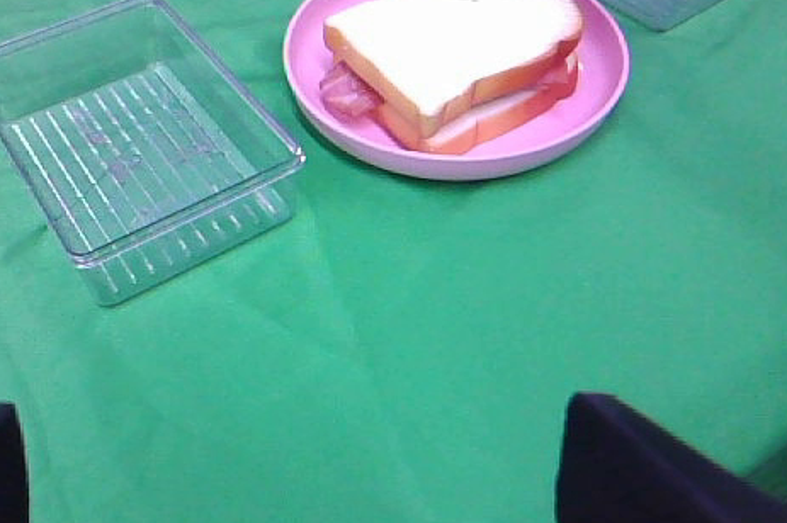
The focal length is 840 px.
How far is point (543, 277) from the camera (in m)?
0.442
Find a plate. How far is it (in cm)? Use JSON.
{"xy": [554, 133], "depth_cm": 50.4}
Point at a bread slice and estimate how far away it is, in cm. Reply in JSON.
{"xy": [456, 39], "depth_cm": 49.4}
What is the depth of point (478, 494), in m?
0.369
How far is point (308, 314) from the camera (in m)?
0.435
